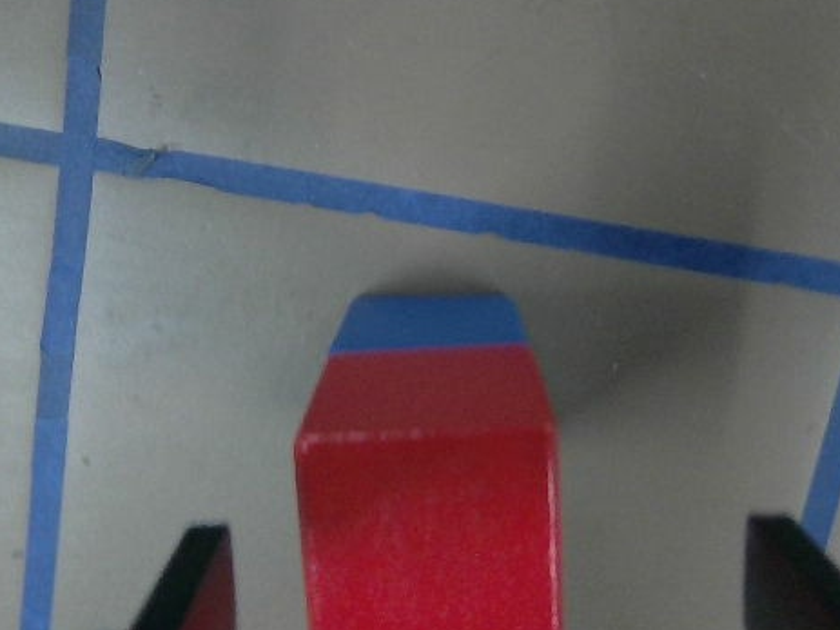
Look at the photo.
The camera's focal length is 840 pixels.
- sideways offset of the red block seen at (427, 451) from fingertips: Left by 0.011 metres
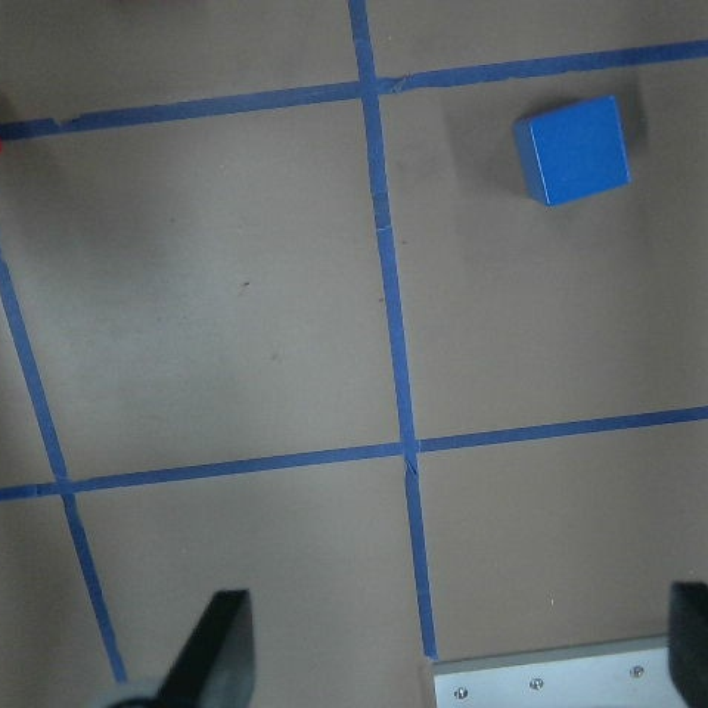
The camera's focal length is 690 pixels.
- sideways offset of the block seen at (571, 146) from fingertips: Right by 0.079 metres
